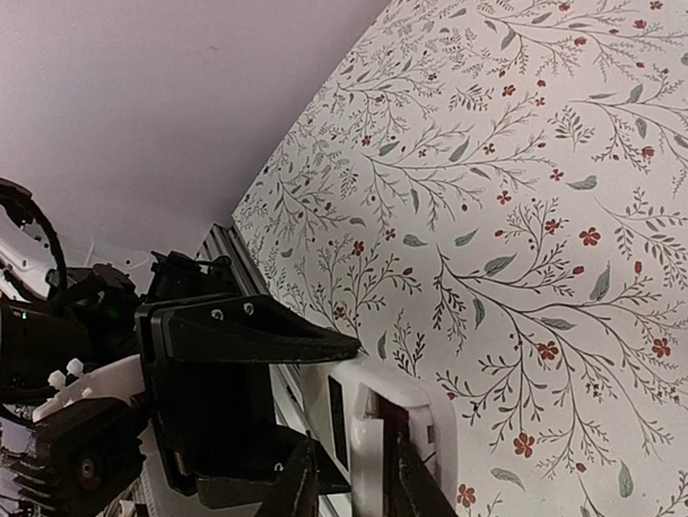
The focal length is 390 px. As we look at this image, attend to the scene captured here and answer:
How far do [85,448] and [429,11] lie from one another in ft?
2.20

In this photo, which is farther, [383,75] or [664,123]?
[383,75]

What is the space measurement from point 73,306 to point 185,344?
148 mm

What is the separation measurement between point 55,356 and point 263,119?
2.091 ft

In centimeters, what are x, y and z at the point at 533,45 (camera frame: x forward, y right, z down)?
(36.2, 21.9, -24.6)

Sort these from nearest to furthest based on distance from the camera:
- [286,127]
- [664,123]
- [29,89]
[664,123]
[29,89]
[286,127]

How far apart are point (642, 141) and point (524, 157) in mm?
115

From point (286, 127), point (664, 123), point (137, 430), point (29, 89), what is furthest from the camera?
point (286, 127)

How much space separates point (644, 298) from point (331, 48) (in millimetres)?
702

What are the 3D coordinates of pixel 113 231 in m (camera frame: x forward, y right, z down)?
(0.675, -0.460, -0.054)

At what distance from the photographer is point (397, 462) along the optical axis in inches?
3.12

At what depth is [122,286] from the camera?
0.860 ft

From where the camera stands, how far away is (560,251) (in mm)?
278

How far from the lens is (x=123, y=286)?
265mm

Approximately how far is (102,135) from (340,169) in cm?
44.4

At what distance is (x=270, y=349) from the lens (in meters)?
0.14

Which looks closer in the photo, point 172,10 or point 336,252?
point 336,252

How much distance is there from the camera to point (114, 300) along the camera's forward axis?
249 millimetres

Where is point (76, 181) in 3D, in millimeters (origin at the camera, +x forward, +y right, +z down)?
(590, -499, -142)

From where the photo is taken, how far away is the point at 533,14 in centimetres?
37.7

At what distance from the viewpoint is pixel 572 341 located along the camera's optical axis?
0.25 metres

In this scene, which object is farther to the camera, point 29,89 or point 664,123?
point 29,89

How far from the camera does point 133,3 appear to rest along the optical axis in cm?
48.8
